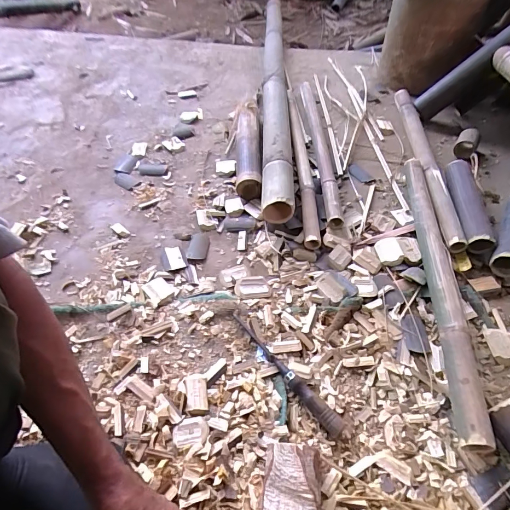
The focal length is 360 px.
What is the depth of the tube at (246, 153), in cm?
92.9
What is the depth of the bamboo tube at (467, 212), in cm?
81.0
